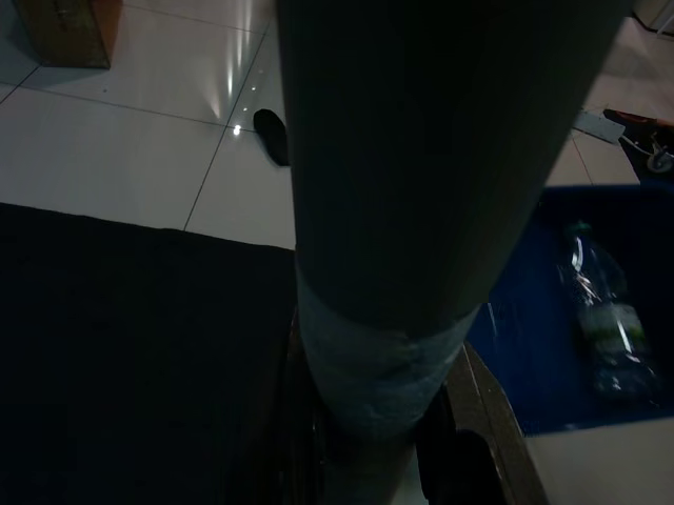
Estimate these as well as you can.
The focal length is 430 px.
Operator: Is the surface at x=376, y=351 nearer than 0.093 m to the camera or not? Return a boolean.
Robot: True
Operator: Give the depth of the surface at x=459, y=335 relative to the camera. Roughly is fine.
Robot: The depth is 0.06 m.
